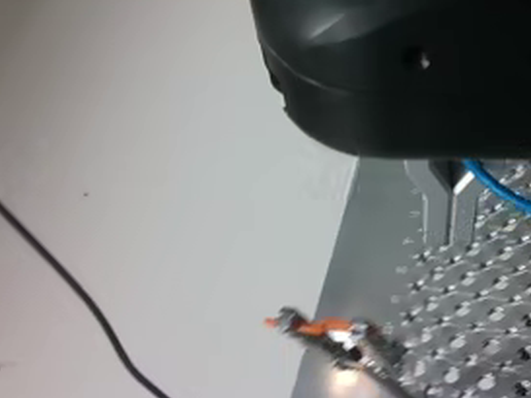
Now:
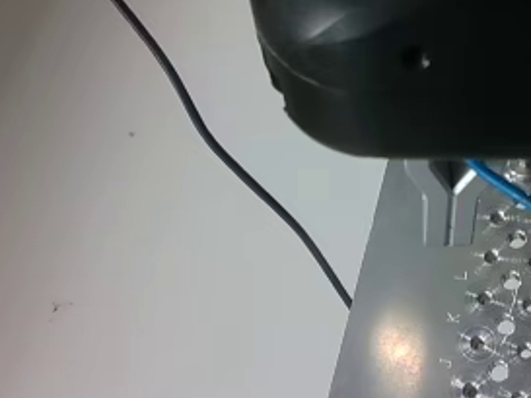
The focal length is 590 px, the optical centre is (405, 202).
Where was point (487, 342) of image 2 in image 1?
out of view
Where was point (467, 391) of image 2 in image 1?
out of view
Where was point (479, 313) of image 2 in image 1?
out of view
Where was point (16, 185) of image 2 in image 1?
out of view
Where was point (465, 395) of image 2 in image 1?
out of view
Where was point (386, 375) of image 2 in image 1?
out of view
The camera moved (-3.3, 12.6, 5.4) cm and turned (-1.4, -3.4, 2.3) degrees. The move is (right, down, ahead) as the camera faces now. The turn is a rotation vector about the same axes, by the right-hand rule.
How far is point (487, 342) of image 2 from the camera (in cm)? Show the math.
Same point in image 1: out of view, so can't triangulate
Depth by eye ≈ 25.6 cm
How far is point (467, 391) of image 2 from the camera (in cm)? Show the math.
Same point in image 1: out of view, so can't triangulate
Depth by eye ≈ 24.9 cm
